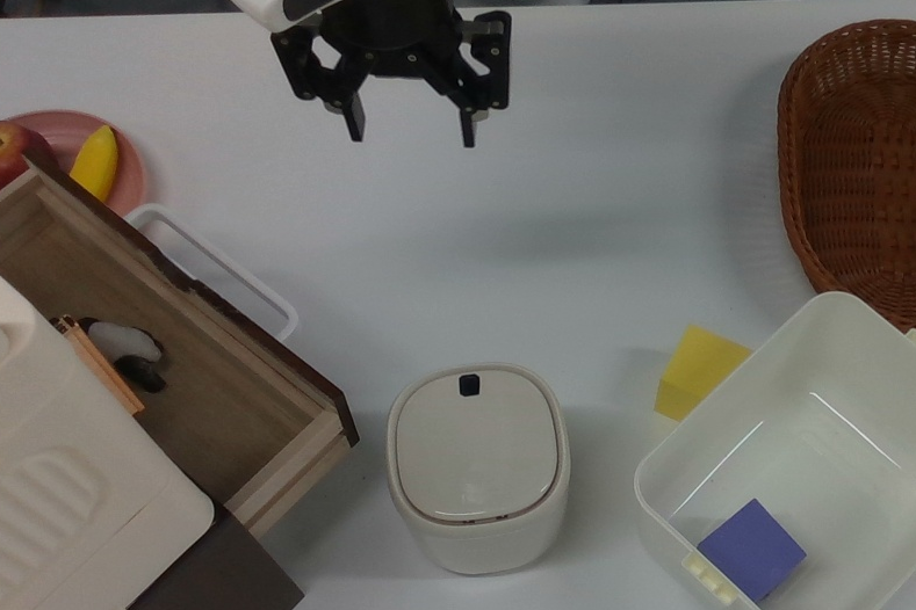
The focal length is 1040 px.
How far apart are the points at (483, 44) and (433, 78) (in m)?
0.038
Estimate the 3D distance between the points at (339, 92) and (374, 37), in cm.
9.3
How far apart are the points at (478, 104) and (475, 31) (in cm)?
5.9
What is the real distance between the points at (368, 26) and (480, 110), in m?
0.120
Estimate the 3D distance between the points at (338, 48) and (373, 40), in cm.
5.5
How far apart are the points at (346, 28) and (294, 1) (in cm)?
6.7
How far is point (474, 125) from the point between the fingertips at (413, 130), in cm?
4.7
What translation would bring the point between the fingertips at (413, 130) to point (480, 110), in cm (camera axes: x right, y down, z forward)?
4.9, -0.4, -3.4
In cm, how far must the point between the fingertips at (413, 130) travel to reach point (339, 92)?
6.5
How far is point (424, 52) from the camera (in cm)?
61.4
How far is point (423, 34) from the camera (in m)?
0.580
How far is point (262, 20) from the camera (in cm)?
49.9
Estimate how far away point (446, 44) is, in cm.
61.0
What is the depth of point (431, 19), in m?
0.576
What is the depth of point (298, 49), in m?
0.619
